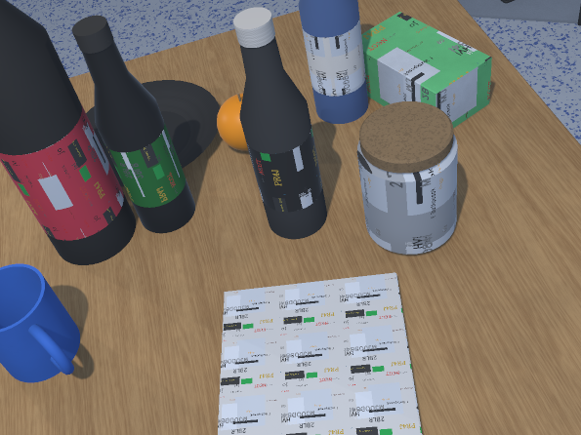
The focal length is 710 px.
Q: Estimate how far from the lens pixel <16, 37> is. Measure in inches. Just the number.
A: 21.7
Q: How far away from the viewer does pixel <337, 101> sit, in inches? Just the number.
A: 30.6
Q: Does the gap between the lens and the box at <425, 68> exceed 44 in?
A: No.
Q: Along the viewing direction, how far away is the bottle at <278, 133>, in inches? Just the number.
A: 23.5
Q: What is the distance between the mug at <26, 336> and the box at <425, 68>, measured point to point, in inches? Just the number.
A: 18.3
Q: Checking: how far is pixel <331, 139> from the bottle at <278, 133>, in inches? Just the number.
A: 7.8
Q: Camera-wise, pixel <331, 139> or the mug at <26, 336>, which is closer?
A: mug at <26, 336>
Q: Please compute the straight-line distance between pixel <167, 189> and pixel <337, 101>. Measure in inches. Just the number.
A: 8.5
